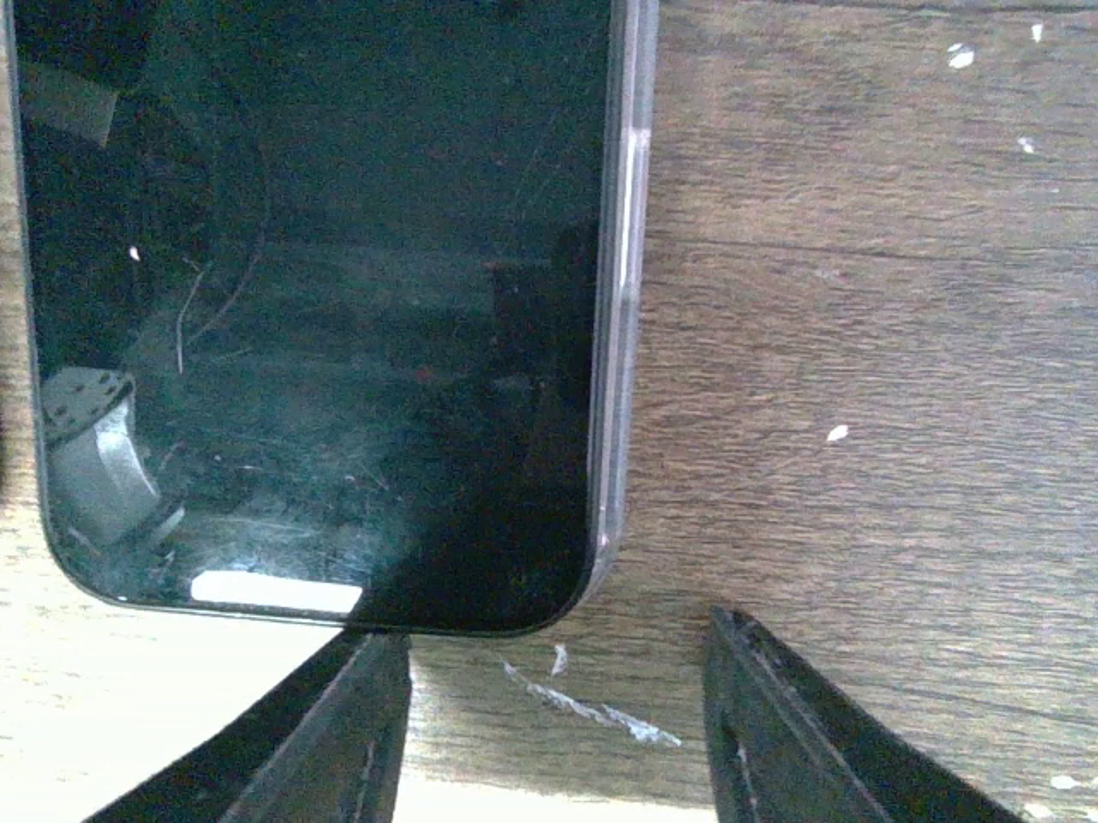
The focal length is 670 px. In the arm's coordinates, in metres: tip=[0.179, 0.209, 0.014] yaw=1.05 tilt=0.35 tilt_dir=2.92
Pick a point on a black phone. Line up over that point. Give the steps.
Black phone: pixel (337, 230)
Where the gripper would land: (559, 639)
Offset right in the image ≈ -0.023 m
Offset up in the image ≈ 0.057 m
Image right, in the arm's axes = (cos(yaw), sin(yaw)) = (cos(1.05), sin(1.05)) = (0.498, 0.867)
Image up, in the arm's axes = (-sin(yaw), cos(yaw)) = (-0.867, 0.498)
Move = offset right × image right + offset up × image up = -0.023 × (0.498, 0.867) + 0.057 × (-0.867, 0.498) = (-0.061, 0.008) m
Goal = tip + move = (0.179, 0.209) + (-0.061, 0.008) = (0.118, 0.217) m
Distance to move = √((-0.061)² + 0.008²) = 0.062 m
Lined up to begin with (within 0.02 m)? 0.062 ≥ 0.02, so no
